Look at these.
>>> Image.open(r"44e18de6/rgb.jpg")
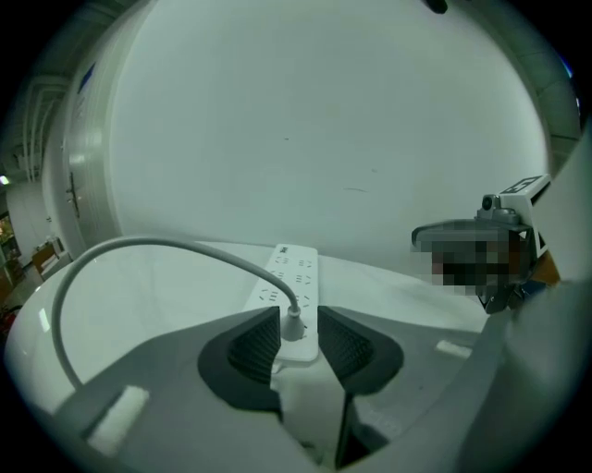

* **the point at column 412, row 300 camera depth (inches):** 8.3
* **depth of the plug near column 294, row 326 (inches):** 4.9
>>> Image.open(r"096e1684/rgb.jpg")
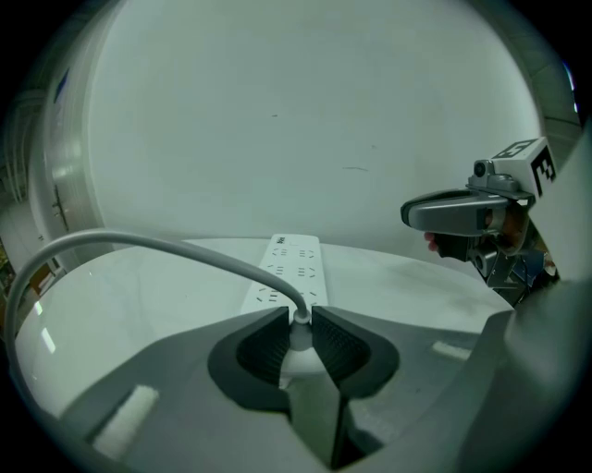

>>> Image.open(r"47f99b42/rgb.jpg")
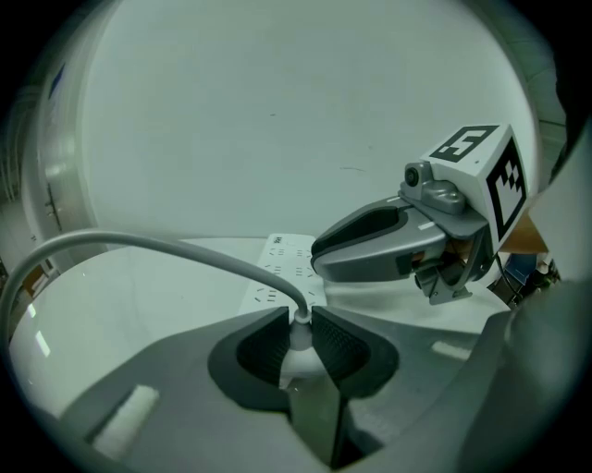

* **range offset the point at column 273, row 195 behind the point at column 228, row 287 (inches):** 3.5
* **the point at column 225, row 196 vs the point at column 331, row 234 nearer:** point at column 331, row 234
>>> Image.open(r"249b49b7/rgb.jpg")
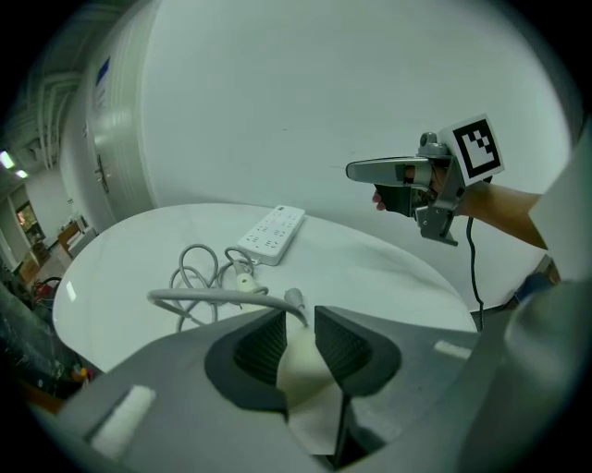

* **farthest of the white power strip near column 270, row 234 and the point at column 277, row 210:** point at column 277, row 210
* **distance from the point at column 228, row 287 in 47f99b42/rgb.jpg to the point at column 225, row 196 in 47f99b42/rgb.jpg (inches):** 7.2
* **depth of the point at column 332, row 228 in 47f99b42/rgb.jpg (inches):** 5.8
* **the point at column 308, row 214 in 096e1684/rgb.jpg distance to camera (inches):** 11.7
